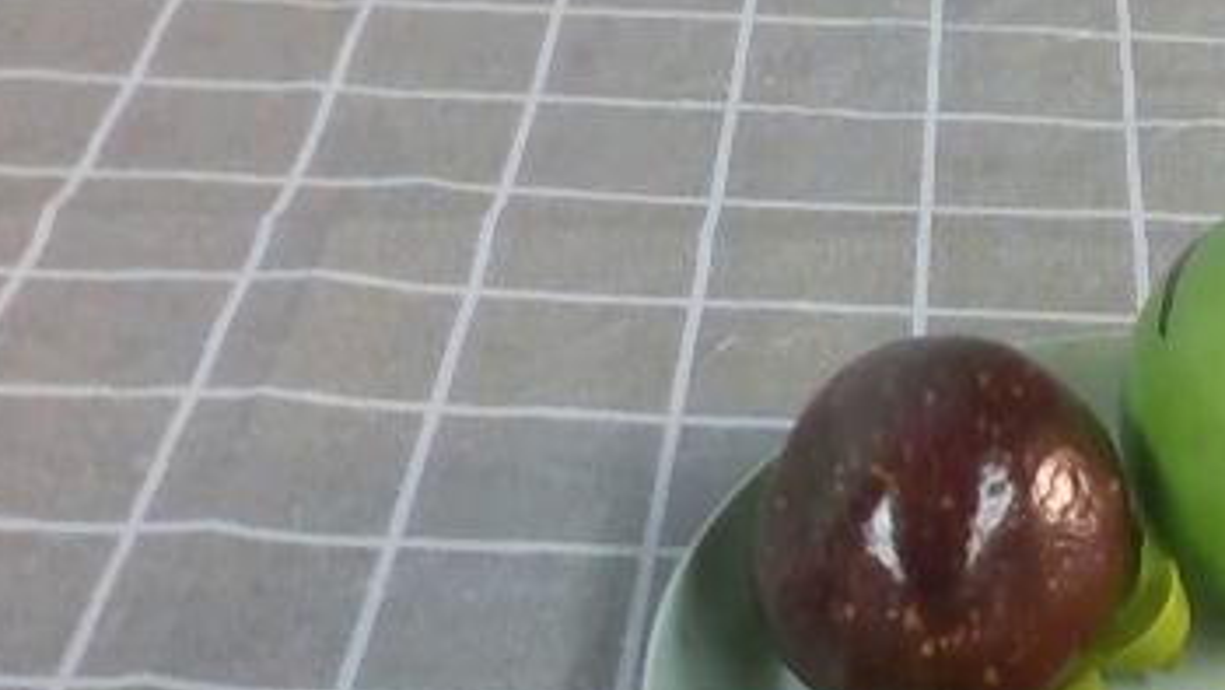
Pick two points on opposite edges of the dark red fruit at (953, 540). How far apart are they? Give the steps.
Actual span ≈ 6.1 cm
Endpoints: (781, 454), (1107, 617)
Apparent span = √((1107 − 781)² + (617 − 454)²) = 364 px
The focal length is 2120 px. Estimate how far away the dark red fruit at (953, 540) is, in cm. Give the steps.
Distance from the camera = focal length × actual span / apparent span = 2120 × 6.1 / 364 = 35.5 cm
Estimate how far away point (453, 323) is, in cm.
46.3
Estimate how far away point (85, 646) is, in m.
0.389
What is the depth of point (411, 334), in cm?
45.9
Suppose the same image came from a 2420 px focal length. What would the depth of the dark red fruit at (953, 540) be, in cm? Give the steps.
Distance from the camera = focal length × actual span / apparent span = 2420 × 6.1 / 364 = 40.6 cm
